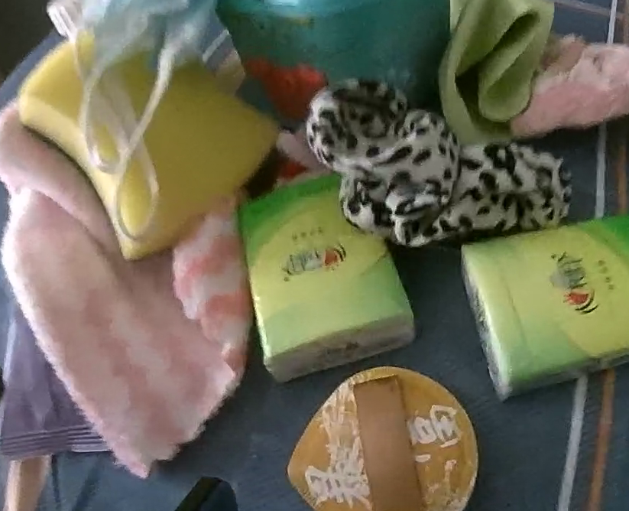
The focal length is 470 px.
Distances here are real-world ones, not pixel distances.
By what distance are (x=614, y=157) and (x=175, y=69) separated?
17.5 centimetres

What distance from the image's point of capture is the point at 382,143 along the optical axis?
12.7cm

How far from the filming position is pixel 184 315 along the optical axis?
0.480 feet

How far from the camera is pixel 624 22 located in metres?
0.23

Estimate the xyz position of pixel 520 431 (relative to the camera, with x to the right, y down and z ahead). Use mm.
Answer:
(58, 50, 118)

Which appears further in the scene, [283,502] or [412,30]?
[412,30]

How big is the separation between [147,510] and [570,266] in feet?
0.50

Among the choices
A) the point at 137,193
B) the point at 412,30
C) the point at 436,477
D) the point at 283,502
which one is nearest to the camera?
the point at 436,477

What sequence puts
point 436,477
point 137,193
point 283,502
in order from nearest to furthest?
point 436,477
point 283,502
point 137,193

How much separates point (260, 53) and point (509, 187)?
0.376 feet

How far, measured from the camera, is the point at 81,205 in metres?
0.17

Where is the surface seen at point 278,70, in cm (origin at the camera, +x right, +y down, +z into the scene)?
(-1.8, -7.5, 18.1)

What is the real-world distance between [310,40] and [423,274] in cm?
9.4

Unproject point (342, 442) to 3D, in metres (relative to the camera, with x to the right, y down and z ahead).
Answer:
(0.006, 0.045, 0.109)

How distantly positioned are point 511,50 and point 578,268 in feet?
0.32

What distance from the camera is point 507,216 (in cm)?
13.0

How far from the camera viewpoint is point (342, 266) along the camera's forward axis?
13.6 centimetres

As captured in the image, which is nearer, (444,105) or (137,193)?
(137,193)

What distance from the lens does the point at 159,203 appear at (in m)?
0.15

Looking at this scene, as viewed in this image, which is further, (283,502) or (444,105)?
(444,105)

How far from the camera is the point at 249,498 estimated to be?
0.415 ft

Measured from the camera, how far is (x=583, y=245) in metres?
0.12

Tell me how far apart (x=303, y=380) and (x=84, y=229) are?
105 mm
